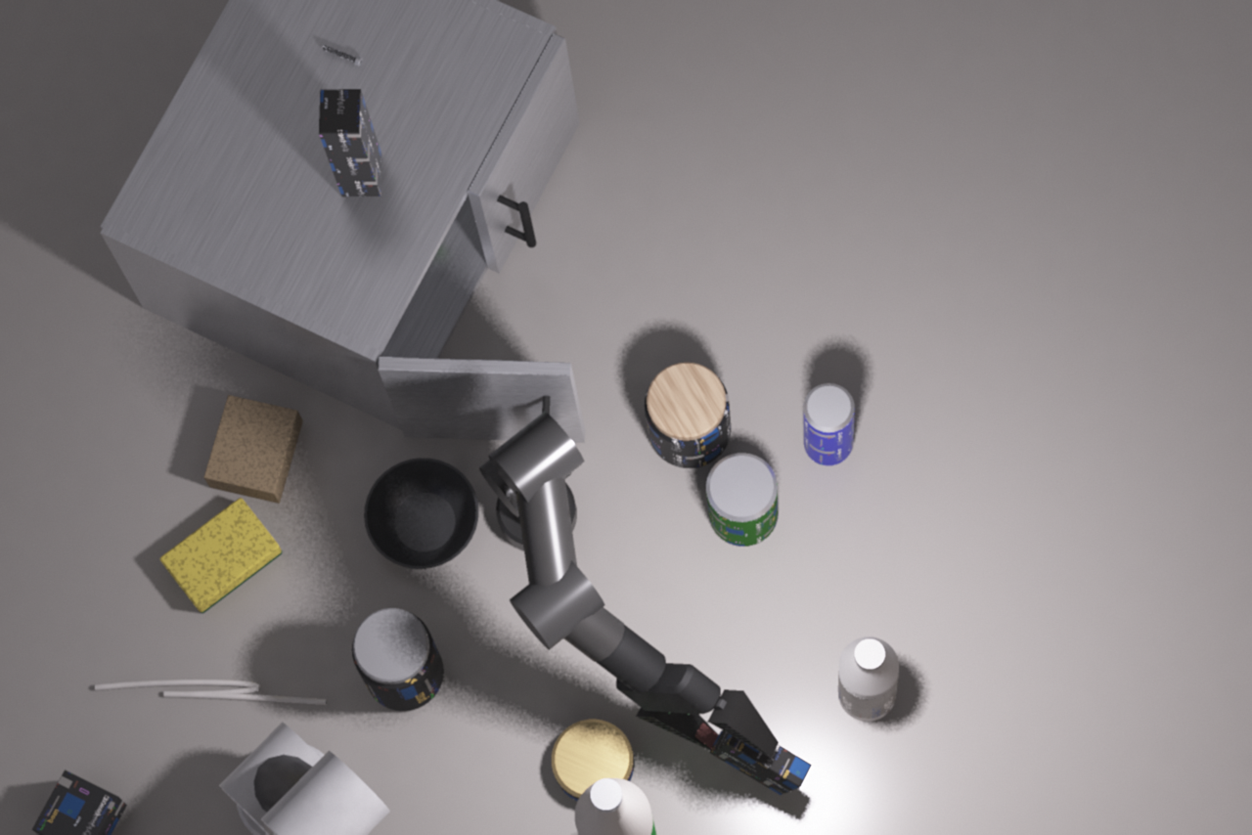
the can @ (x=828, y=424) real width: 0.05 m
